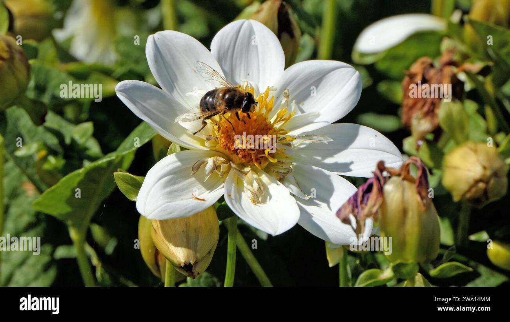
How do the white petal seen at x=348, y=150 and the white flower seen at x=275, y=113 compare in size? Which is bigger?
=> white flower
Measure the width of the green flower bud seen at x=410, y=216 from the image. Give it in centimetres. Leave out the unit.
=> 1.3
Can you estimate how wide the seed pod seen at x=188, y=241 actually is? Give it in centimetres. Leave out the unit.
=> 1.5
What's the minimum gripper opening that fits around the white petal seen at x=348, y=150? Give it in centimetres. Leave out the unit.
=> 1.3
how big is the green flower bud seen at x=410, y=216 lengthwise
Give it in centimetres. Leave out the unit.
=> 2.3
